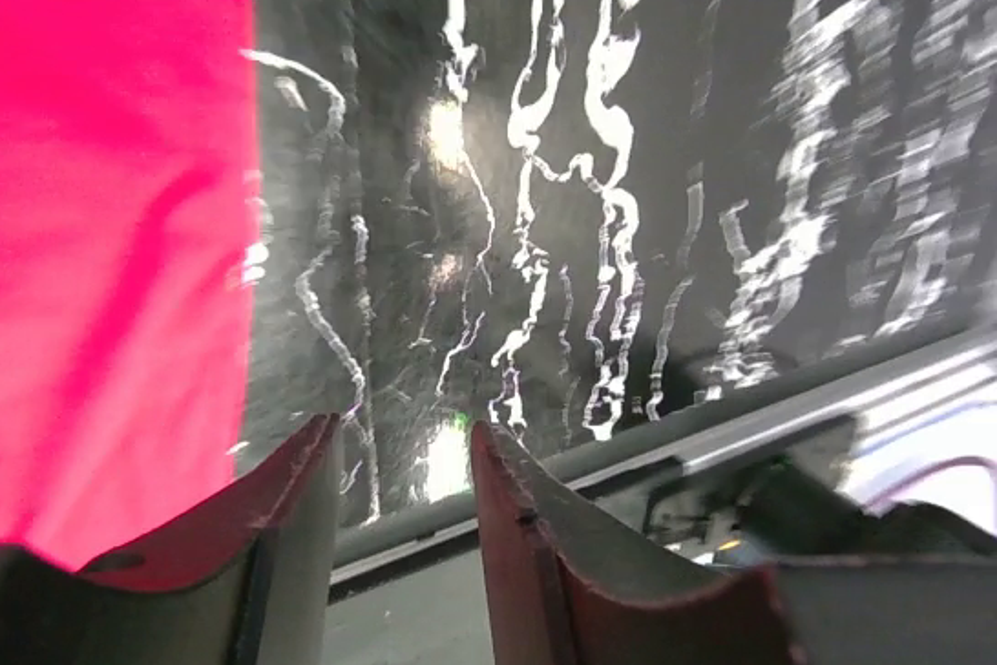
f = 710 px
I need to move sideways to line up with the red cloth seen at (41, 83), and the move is 10.9 centimetres to the left.
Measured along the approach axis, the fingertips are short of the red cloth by 11.0 centimetres.
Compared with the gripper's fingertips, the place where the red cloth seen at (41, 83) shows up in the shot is higher.
